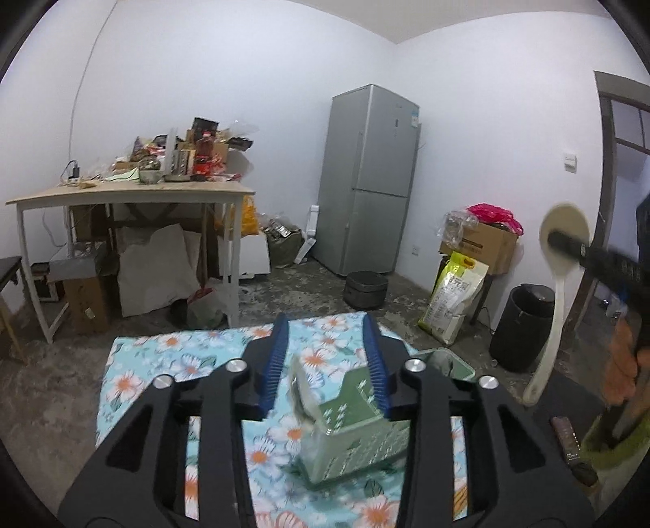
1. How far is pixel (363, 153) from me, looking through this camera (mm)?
1776 mm
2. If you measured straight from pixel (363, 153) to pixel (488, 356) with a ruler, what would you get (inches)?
65.9 in
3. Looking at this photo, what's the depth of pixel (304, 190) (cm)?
230.2 cm
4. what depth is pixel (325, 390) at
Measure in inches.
13.1 in
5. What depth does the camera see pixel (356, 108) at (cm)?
177.5 cm
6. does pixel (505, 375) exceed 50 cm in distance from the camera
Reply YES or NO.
YES
